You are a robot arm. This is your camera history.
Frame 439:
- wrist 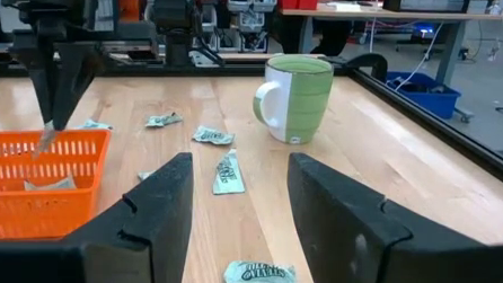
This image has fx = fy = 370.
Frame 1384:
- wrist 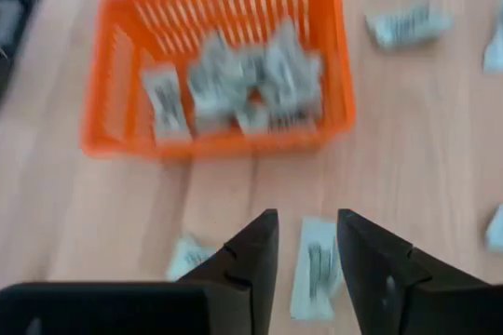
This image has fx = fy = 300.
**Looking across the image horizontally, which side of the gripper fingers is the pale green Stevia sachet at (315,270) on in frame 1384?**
right

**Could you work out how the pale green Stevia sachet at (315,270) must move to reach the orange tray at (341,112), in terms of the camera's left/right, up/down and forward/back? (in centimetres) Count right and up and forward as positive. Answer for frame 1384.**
(+1.0, +9.3, -2.7)

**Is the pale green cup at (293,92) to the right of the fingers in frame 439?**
yes

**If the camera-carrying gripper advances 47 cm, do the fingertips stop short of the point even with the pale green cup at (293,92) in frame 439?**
no

